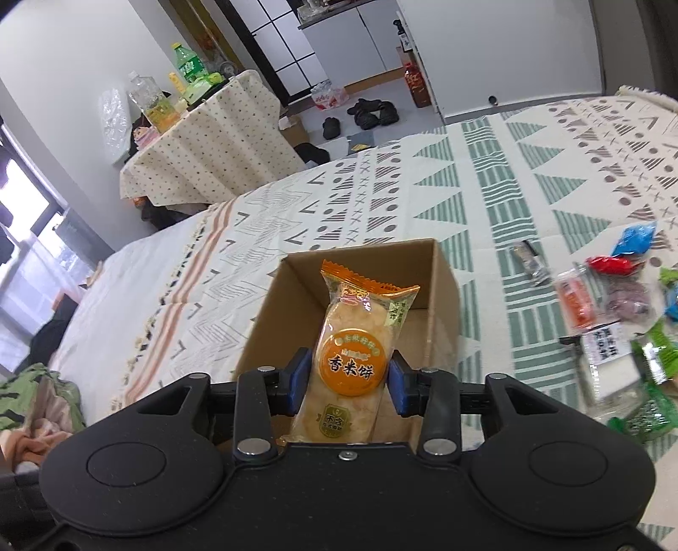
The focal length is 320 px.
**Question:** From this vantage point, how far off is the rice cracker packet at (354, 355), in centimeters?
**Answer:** Close to 12.0 cm.

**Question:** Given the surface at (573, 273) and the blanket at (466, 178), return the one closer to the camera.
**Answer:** It looks like the surface at (573, 273) is nearer.

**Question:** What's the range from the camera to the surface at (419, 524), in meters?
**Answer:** Around 0.037 m.

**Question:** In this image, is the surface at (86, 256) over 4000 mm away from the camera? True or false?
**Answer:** false

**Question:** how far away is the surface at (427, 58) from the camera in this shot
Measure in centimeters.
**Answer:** Estimated at 116.2 cm.

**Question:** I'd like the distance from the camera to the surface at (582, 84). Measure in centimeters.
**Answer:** Somewhere near 99.8 cm.

